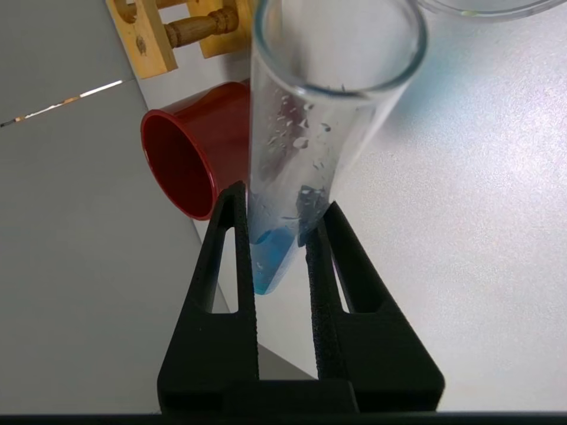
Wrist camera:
Compared with the point at (48, 105), is the point at (422, 90) farther from the camera? (Y/N)
Answer:
N
Estimate the extra distance from the camera to the point at (171, 89) compared with the point at (518, 222). (in cm) A rough figure will do.
Answer:
approximately 16 cm
I need to know: is the point at (434, 90) over 30 cm from the camera? (Y/N)
Answer:
N
How far is it from the point at (61, 180) over to the point at (518, 222) (cm)? A rough figure will do.
Answer:
approximately 39 cm
How much distance lies between the point at (422, 90) and the point at (543, 281), point to point (cm)? A rough figure will do.
Answer:
approximately 12 cm
how far away is the point at (171, 89) from the point at (434, 90)
(in cm) A rough figure will do.
Answer:
approximately 26 cm
What's the camera's distance to the point at (543, 281) (cm)? A rough figure will do.
Answer:
approximately 22 cm
How far away from the viewer does the point at (61, 180) sit (cm)? A rough figure will do.
Answer:
approximately 37 cm
